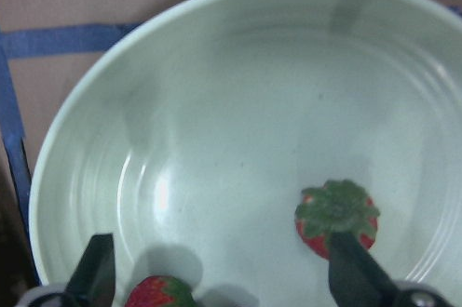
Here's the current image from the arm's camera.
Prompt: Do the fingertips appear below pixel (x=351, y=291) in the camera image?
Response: no

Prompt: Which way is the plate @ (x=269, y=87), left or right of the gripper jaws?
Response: right

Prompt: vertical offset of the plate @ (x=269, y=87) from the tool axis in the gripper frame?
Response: up by 5.7 cm

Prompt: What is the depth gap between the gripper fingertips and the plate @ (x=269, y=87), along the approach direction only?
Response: around 1.6 cm

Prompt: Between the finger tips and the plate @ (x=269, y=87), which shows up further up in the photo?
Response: the plate @ (x=269, y=87)

